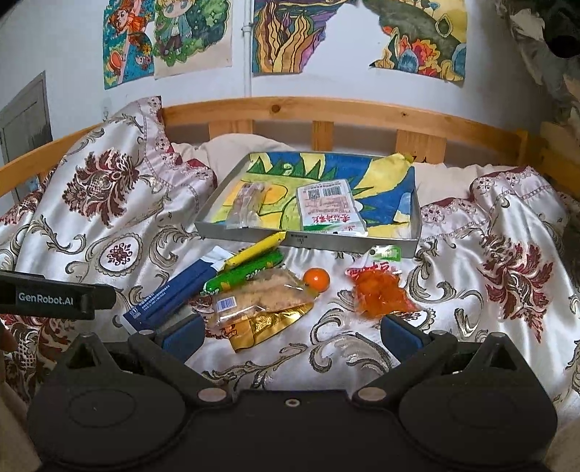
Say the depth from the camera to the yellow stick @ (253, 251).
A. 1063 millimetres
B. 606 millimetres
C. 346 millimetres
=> C
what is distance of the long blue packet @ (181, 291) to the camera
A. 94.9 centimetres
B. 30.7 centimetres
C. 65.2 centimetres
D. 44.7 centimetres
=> B
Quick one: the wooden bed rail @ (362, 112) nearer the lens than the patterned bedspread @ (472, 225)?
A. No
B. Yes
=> A
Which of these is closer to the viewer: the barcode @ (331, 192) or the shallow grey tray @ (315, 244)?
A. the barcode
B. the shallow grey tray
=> B
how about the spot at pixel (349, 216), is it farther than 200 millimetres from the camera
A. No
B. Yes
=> B
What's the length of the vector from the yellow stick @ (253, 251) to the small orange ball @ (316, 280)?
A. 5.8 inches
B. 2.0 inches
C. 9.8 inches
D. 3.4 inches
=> D
